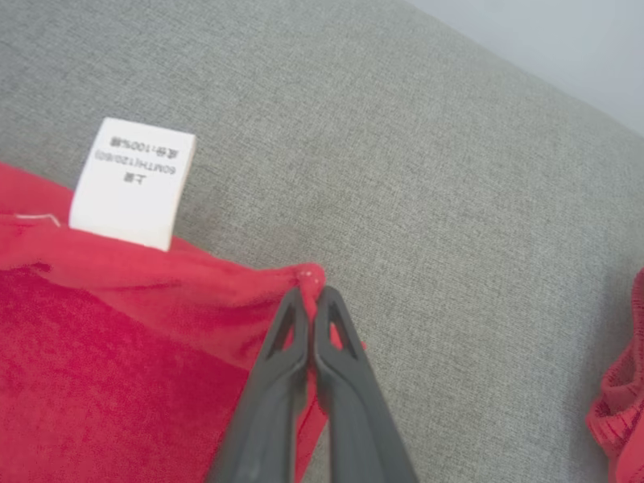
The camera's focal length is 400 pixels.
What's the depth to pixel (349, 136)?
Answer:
21.6 cm
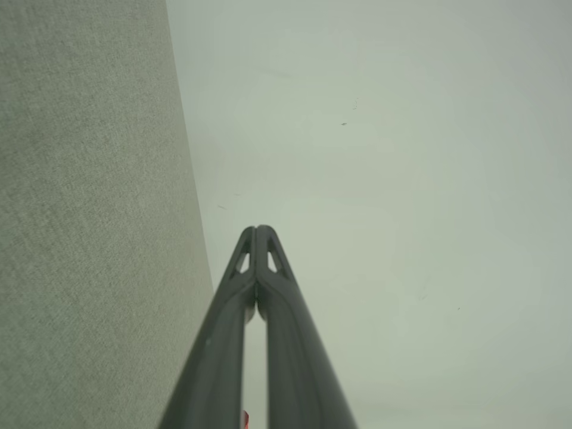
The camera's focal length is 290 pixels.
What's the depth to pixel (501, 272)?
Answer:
59.9 cm
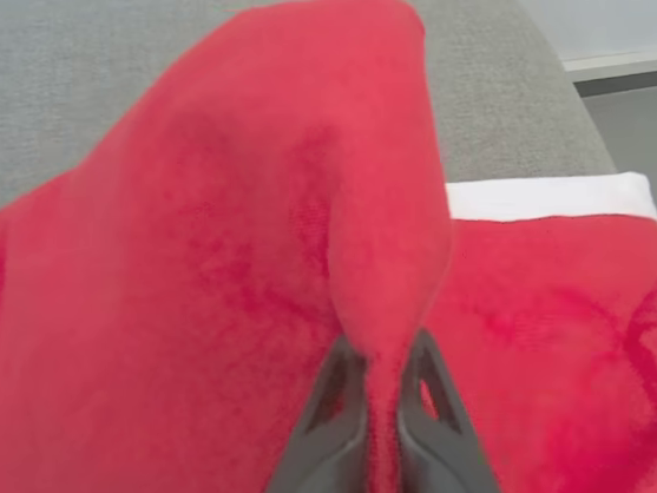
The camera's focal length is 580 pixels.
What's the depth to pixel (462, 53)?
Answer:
30.4 cm
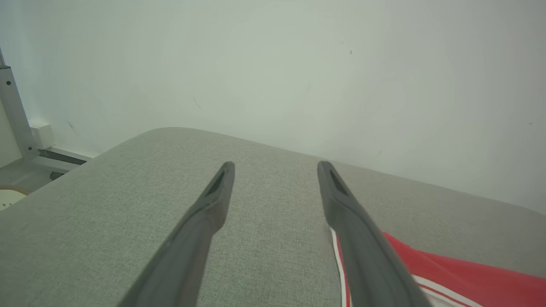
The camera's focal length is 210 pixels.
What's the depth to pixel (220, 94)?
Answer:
61.5 cm
